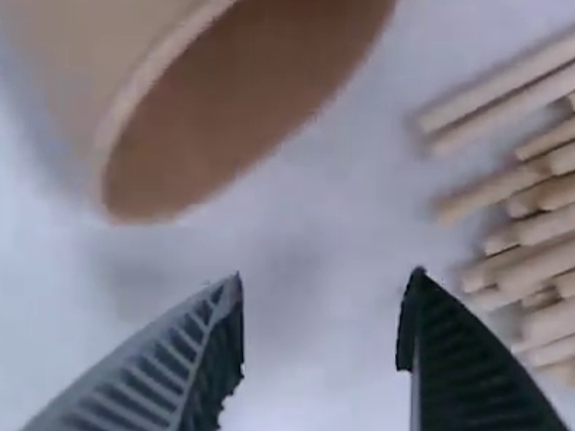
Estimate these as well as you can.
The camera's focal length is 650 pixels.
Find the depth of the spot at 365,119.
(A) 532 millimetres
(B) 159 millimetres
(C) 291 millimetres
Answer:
(B)
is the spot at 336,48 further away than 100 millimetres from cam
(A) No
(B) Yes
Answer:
(B)
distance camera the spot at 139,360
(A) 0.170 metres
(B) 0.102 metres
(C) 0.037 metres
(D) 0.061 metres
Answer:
(B)
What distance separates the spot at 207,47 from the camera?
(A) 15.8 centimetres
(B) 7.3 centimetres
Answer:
(A)
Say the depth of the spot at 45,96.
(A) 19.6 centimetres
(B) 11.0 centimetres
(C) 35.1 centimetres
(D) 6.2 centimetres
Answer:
(B)
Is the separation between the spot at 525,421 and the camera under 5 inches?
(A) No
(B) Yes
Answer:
(B)
